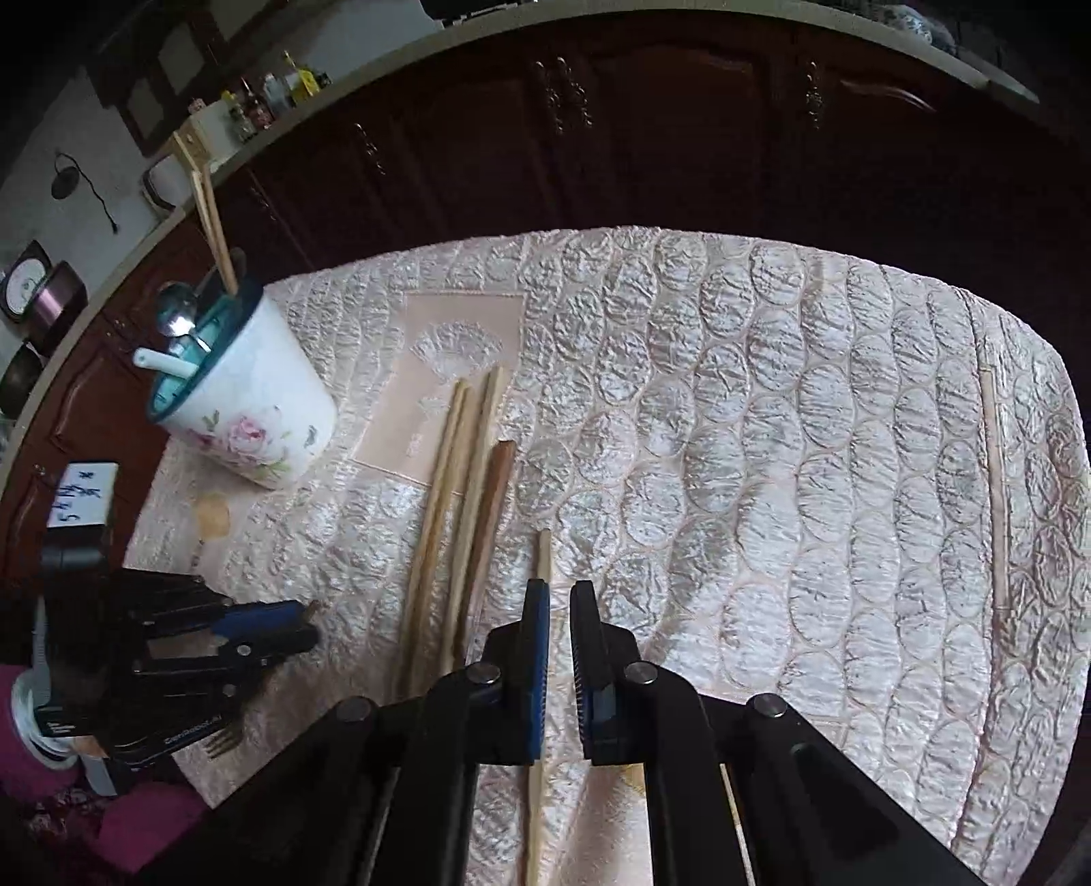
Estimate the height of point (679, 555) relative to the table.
0.0 cm
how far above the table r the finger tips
5.0 cm
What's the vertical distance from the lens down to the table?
17.6 cm
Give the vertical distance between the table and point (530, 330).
2.2 cm
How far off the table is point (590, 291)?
3.7 cm
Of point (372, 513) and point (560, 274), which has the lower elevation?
point (372, 513)
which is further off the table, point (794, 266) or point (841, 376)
point (794, 266)
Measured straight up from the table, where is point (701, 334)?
2.5 cm
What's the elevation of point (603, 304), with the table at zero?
3.2 cm
